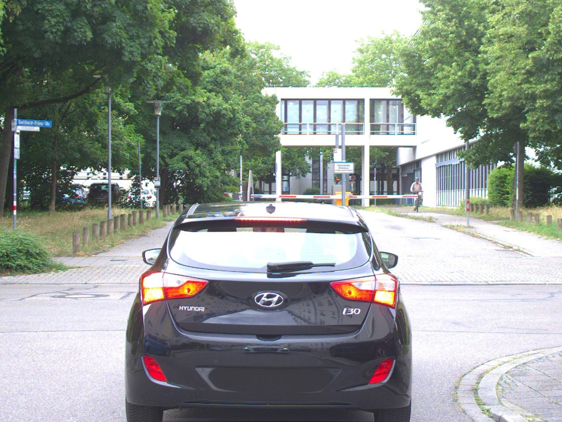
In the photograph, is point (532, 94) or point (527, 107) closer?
point (532, 94)

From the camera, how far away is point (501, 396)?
9.49 metres

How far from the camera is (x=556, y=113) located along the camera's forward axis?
40.0m

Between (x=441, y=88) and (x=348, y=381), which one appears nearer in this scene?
(x=348, y=381)

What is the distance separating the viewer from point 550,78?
40.1m

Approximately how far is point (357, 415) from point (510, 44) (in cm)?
3538

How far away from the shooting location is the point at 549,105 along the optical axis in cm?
3979

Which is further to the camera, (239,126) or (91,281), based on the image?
(239,126)

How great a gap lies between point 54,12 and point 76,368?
16694mm

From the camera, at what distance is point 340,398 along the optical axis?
22.5ft

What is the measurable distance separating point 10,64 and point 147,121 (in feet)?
76.5

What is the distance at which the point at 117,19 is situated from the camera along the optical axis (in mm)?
27924

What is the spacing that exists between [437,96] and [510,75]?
5.11m

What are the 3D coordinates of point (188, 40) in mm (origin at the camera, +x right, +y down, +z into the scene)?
(-2608, -4773, 33967)

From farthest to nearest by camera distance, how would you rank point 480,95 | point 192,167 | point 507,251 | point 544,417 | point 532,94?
1. point 192,167
2. point 480,95
3. point 532,94
4. point 507,251
5. point 544,417

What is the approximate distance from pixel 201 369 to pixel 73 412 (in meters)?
1.97

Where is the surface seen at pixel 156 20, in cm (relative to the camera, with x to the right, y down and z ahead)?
(-288, -439, 2791)

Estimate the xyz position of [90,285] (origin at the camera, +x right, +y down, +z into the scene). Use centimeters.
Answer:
(-326, 126, 2061)

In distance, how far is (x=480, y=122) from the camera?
1868 inches

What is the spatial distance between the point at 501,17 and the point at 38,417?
115 ft

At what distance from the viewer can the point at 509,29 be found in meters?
43.1

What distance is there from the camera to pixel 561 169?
53088mm

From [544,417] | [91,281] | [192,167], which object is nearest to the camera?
[544,417]
